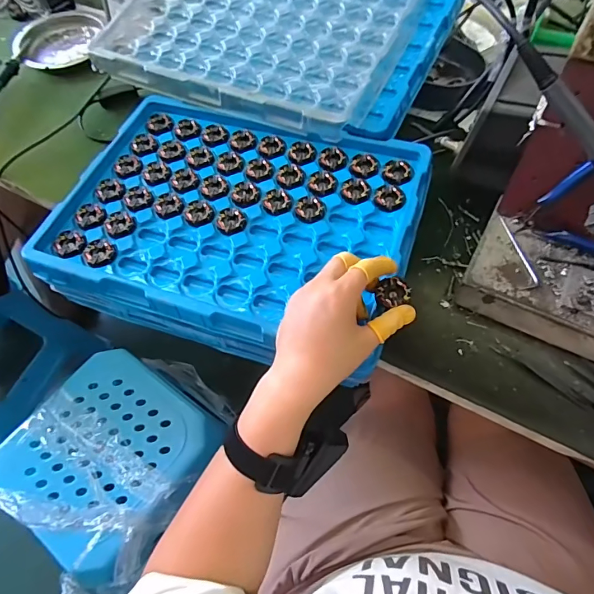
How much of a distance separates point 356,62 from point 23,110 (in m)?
0.52

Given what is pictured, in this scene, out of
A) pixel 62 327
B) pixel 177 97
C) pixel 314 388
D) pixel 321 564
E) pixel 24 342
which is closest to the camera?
pixel 314 388

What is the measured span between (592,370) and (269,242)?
0.34 metres

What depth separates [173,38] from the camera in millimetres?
569

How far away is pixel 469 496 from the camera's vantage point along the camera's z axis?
1.697 ft

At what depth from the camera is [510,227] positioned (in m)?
0.44

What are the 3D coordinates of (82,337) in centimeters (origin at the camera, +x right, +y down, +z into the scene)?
(-61.8, 11.7, 122.0)

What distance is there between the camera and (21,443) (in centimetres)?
70.3

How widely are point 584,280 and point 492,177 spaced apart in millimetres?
140

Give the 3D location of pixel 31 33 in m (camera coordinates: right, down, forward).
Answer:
(-0.455, -0.450, 0.740)

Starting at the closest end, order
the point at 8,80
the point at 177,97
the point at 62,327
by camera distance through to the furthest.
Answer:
1. the point at 177,97
2. the point at 8,80
3. the point at 62,327

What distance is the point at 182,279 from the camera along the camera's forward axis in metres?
0.43

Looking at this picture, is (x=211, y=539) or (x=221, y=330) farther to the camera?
(x=221, y=330)

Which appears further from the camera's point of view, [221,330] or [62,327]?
[62,327]

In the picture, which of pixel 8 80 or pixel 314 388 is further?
pixel 8 80

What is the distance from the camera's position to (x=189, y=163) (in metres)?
0.50

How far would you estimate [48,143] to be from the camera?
2.055ft

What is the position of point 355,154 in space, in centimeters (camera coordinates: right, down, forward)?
(6.7, -16.4, 48.6)

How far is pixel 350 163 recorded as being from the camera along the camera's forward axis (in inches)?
19.03

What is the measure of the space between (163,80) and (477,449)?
2.067ft

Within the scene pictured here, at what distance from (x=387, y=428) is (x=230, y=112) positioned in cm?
46.2

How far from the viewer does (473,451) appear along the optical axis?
56.5cm

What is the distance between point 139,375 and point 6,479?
252 mm
